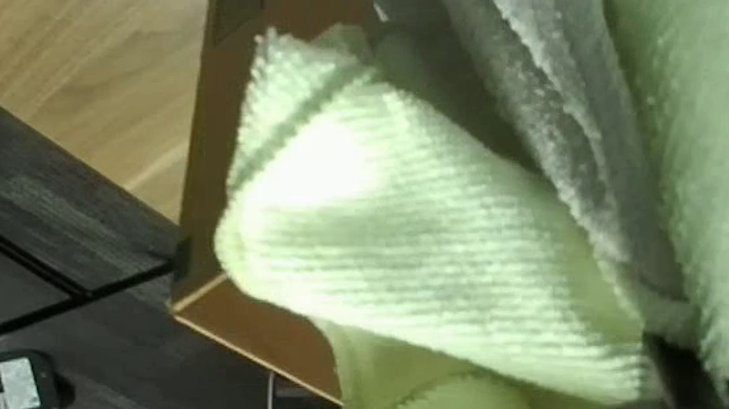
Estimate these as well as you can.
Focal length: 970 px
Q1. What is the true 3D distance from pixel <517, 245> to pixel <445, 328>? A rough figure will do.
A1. Just about 19 millimeters.

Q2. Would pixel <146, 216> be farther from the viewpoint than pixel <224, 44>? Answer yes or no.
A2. yes

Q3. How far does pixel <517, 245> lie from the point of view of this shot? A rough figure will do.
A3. It's 167 millimeters away.

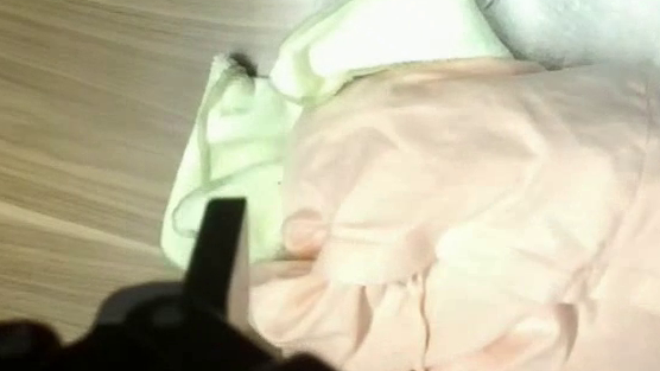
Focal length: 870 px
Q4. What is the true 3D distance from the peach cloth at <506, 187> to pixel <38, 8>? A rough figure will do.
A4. Just about 337 millimeters.

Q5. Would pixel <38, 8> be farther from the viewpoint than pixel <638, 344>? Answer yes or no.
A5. yes

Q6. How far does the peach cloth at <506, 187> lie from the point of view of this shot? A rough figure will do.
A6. It's 388 millimeters away.

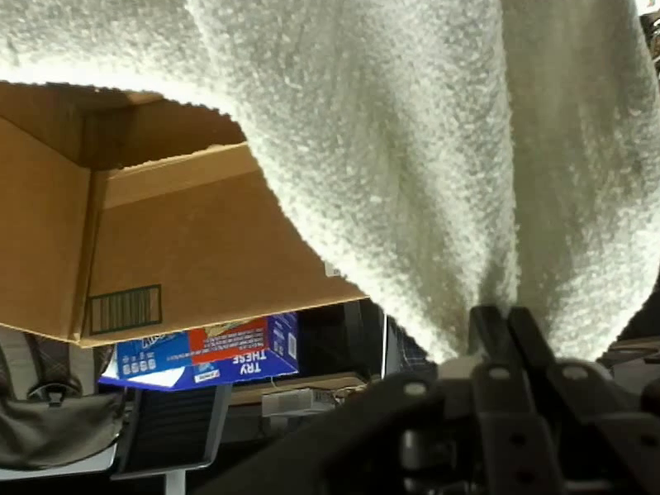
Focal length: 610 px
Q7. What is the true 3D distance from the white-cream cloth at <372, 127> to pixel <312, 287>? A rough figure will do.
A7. Just about 372 millimeters.

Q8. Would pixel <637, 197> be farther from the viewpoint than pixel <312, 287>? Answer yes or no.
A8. no

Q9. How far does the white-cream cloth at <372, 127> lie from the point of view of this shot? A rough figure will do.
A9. It's 175 millimeters away.

